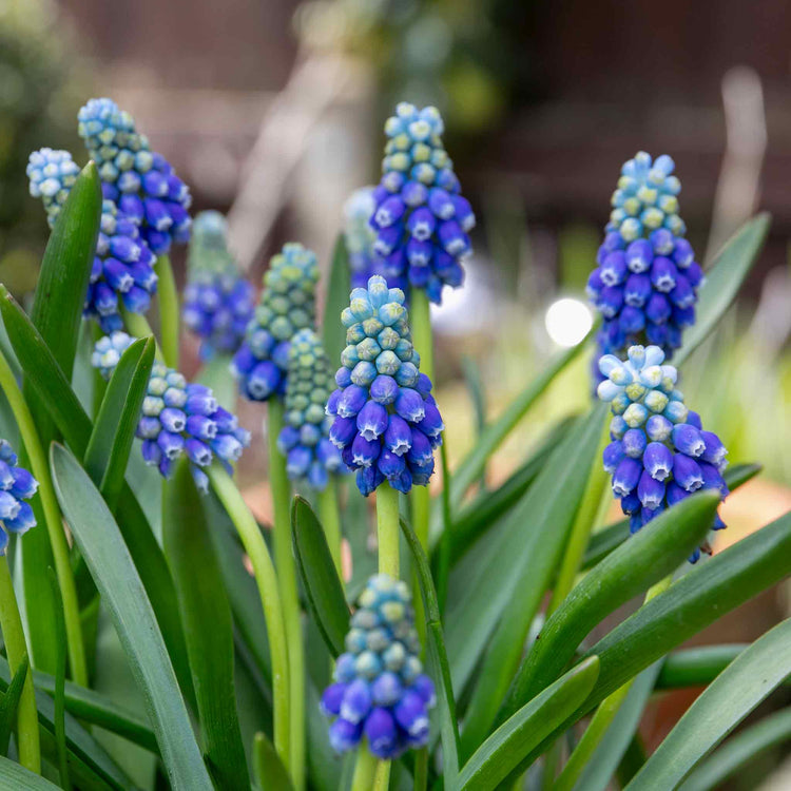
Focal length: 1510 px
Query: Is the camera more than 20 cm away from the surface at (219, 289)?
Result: yes
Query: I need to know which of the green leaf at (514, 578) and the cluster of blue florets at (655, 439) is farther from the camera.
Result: green leaf
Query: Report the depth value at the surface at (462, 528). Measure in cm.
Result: 35.8
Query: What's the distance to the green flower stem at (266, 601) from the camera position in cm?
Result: 28.8
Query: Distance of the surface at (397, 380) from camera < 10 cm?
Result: no
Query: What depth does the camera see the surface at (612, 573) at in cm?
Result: 24.8
